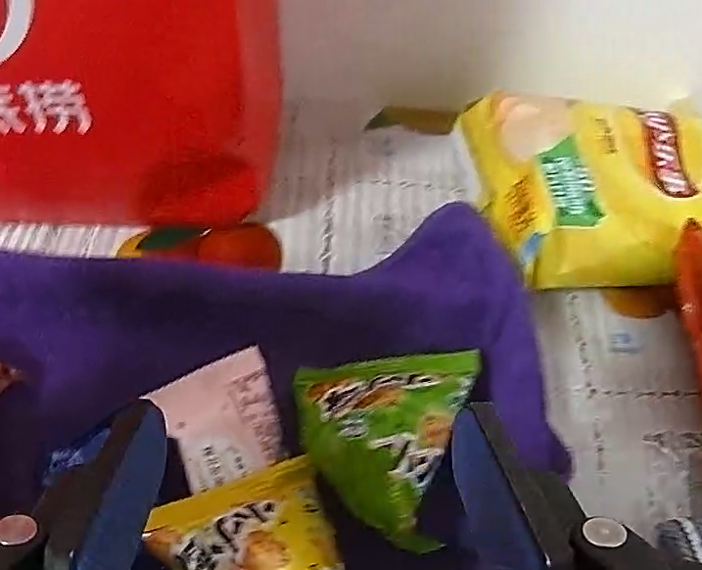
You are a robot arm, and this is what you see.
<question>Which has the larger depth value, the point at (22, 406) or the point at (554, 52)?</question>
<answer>point at (554, 52)</answer>
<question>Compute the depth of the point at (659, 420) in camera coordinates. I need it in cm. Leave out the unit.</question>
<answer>25.0</answer>
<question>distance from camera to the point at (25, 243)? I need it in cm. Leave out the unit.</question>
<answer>28.5</answer>
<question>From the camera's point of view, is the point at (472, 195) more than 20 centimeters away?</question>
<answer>yes</answer>
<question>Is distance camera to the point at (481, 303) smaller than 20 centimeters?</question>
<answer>no</answer>
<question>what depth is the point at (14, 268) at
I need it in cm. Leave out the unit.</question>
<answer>23.4</answer>
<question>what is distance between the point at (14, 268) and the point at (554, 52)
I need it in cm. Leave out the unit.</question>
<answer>31.5</answer>
